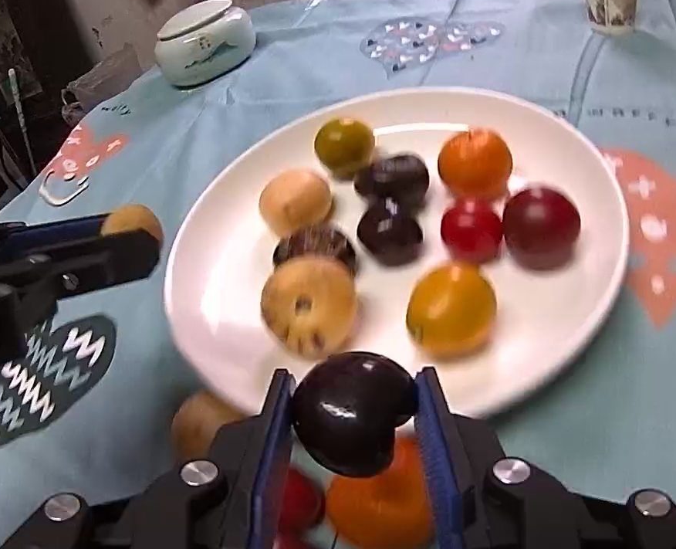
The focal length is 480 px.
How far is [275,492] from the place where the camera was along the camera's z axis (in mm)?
86

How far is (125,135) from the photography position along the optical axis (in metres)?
0.511

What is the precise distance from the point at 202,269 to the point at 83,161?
336 millimetres

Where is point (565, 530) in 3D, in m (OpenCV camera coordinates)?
(0.036, 0.041, 0.061)

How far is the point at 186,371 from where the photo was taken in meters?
0.254

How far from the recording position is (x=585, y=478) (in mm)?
160

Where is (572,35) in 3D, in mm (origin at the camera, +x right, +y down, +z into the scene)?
(242, -247, 402)

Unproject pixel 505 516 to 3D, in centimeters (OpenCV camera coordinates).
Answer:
(2.9, 4.2, 7.1)

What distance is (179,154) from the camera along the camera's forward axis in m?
0.433

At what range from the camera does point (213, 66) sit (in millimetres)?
542

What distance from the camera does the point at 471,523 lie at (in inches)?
2.79

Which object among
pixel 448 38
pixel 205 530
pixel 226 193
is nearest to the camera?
pixel 205 530

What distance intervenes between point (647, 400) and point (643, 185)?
14.7cm

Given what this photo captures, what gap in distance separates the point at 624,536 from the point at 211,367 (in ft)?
0.607

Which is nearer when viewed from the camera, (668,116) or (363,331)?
(363,331)

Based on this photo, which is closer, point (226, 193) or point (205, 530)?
point (205, 530)

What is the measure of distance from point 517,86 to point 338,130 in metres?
0.180

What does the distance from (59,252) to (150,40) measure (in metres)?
1.567

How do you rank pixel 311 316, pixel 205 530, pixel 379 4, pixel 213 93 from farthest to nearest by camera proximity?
pixel 379 4, pixel 213 93, pixel 311 316, pixel 205 530

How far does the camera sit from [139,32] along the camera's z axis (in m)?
1.360

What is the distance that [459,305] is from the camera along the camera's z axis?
0.192 metres

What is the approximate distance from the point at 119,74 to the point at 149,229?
1109 millimetres

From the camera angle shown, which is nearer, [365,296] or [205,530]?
[205,530]
